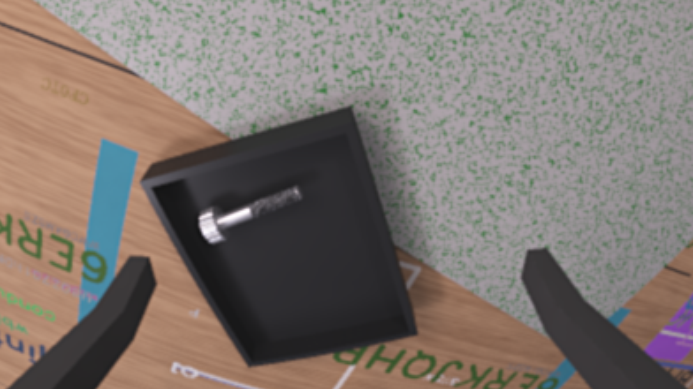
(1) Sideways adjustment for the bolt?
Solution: Left 4.6 cm
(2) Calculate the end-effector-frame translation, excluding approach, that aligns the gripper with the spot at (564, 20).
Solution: Right 8.8 cm and up 4.6 cm
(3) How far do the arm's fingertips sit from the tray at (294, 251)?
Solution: 10.3 cm
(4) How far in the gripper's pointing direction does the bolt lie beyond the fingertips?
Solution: 7.4 cm
